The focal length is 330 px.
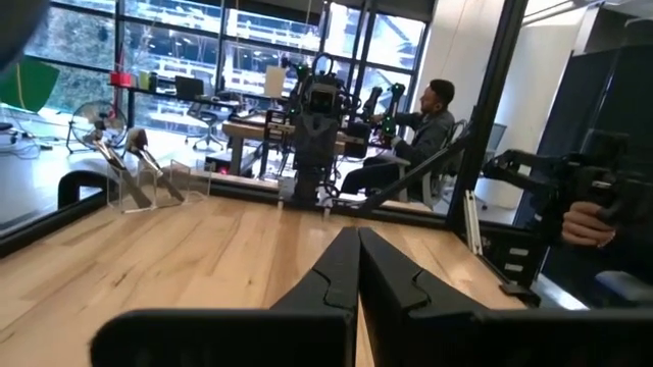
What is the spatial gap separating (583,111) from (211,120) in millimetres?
3629

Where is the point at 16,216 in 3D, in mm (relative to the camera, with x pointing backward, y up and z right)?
(-2104, -193, -2006)

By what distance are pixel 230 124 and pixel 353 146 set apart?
4.868ft

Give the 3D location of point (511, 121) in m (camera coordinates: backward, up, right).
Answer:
(-3.884, 0.768, 2.165)

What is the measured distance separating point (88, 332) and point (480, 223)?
2.529ft

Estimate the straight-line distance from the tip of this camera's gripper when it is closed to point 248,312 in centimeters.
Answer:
7.6

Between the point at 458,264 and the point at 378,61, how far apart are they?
396.6 centimetres

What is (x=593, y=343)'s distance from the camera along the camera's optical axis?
0.119 ft

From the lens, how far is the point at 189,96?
383.9cm

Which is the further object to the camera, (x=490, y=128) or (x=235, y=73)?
(x=235, y=73)

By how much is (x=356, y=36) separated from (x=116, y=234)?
3916 millimetres

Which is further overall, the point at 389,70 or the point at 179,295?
the point at 389,70

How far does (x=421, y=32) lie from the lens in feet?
13.327

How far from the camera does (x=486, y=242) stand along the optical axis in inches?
30.90

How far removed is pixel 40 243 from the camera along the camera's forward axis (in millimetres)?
449

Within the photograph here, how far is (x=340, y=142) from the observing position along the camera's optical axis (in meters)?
0.616

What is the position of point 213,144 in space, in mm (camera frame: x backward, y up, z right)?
(-3999, 514, -1392)

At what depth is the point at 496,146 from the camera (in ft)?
12.835

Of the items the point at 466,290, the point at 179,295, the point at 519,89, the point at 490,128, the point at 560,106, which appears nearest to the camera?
the point at 179,295

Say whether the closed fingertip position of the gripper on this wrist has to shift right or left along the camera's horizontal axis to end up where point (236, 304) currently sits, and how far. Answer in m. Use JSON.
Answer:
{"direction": "left", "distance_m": 0.123}

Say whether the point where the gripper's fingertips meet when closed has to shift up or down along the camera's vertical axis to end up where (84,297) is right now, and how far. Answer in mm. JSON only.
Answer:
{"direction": "down", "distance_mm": 104}

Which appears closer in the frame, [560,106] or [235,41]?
[560,106]

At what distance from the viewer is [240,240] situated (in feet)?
1.845

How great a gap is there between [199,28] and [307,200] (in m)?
3.995

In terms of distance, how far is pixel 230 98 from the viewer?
3.904 meters

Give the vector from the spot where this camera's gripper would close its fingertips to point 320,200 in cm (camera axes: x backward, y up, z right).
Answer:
(-65.6, -1.3, -2.8)

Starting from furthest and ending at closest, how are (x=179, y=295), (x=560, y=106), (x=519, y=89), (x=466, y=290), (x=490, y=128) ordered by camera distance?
1. (x=519, y=89)
2. (x=560, y=106)
3. (x=490, y=128)
4. (x=466, y=290)
5. (x=179, y=295)
